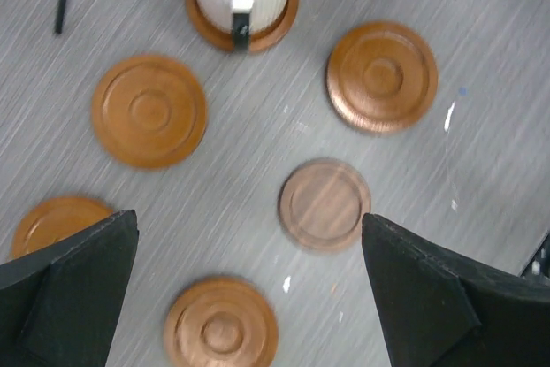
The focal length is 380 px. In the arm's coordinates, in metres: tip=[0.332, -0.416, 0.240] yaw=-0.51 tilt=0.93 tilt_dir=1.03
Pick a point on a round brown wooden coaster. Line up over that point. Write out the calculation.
Round brown wooden coaster: pixel (222, 324)
Spot straight below the gripper: (241, 203)
Offset right in the picture ≈ -0.018 m
Offset up in the picture ≈ -0.117 m
Picture right, in the arm's axes = (cos(yaw), sin(yaw)) = (cos(-0.51), sin(-0.51)) = (0.873, -0.488)
Picture up, in the arm's axes = (-sin(yaw), cos(yaw)) = (0.488, 0.873)
Move = offset right · picture right + offset up · picture up = -0.018 · (0.873, -0.488) + (-0.117) · (0.488, 0.873) = (-0.073, -0.093) m
New position = tip + move = (0.332, -0.416) + (-0.073, -0.093) = (0.259, -0.509) m
Distance to move = √((-0.073)² + (-0.093)²) = 0.118 m
Lined up before the move (within 0.02 m)? 0.118 ≥ 0.02, so no
